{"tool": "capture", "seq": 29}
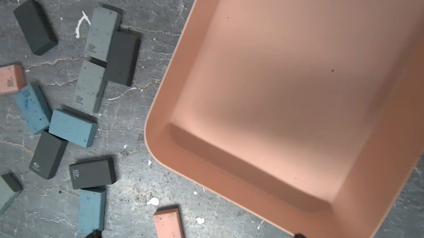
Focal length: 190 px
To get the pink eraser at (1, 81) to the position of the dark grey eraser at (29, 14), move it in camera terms 3.8 centimetres to the right, 6.0 centimetres up and 0.9 centimetres back.
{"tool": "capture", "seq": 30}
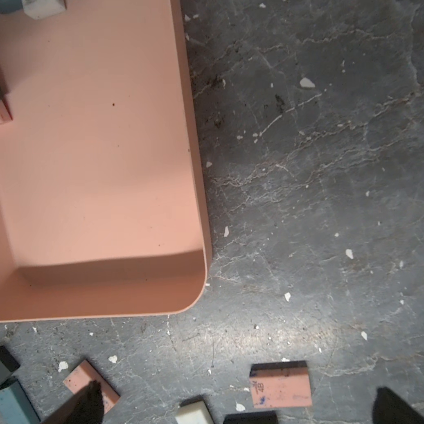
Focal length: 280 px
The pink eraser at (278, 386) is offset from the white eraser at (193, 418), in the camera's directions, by 6.6 centimetres to the right, 3.3 centimetres up and 1.7 centimetres back.
